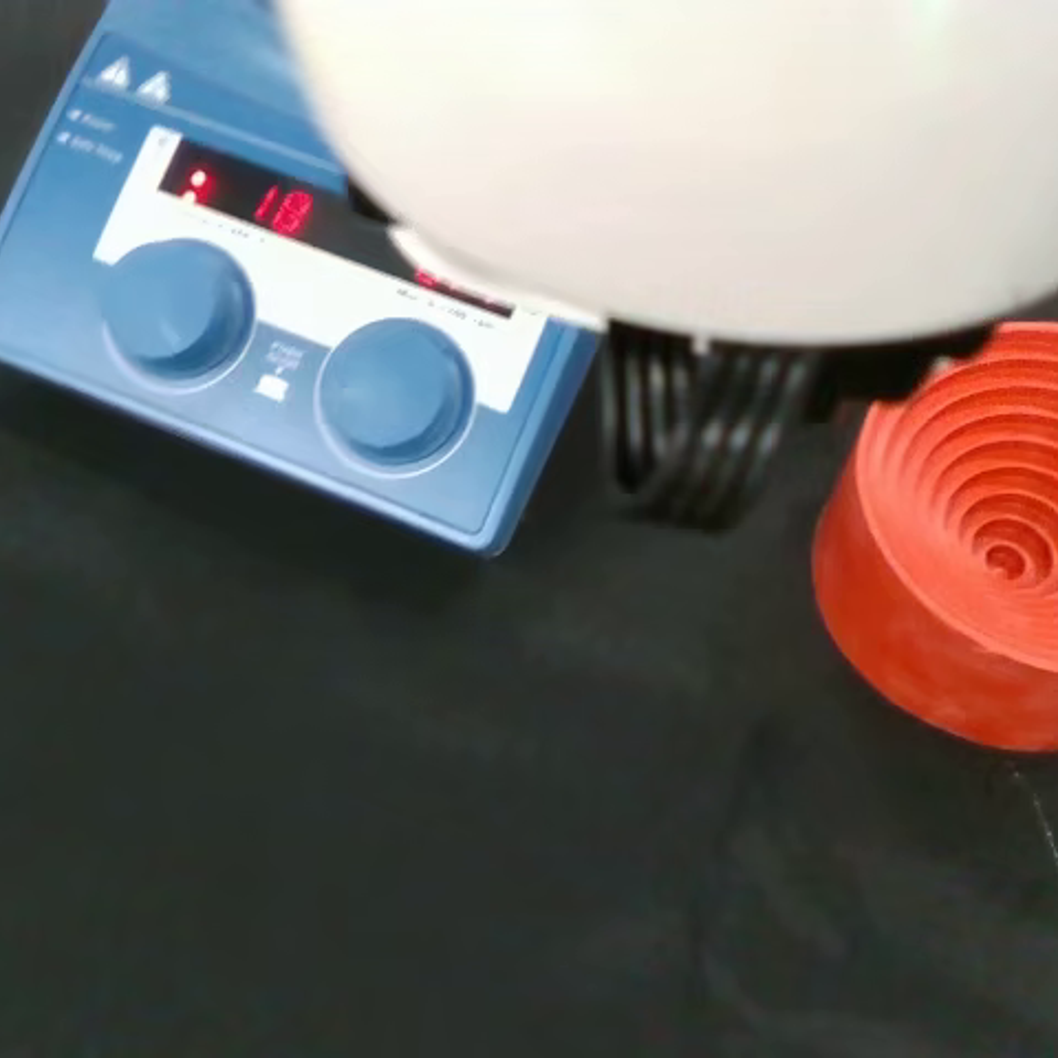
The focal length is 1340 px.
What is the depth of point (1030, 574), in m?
0.350
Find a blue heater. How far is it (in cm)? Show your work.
Location: (305, 333)
Endpoints: (36, 144), (583, 374)
Apparent size = √((583 - 36)² + (374 - 144)²) = 593 px
True size ≈ 16.1 cm
Distance from the camera = focal length × true size / apparent size = 1340 × 16.1 / 593 = 36.4 cm
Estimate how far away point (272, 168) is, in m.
0.357
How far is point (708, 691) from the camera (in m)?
0.341
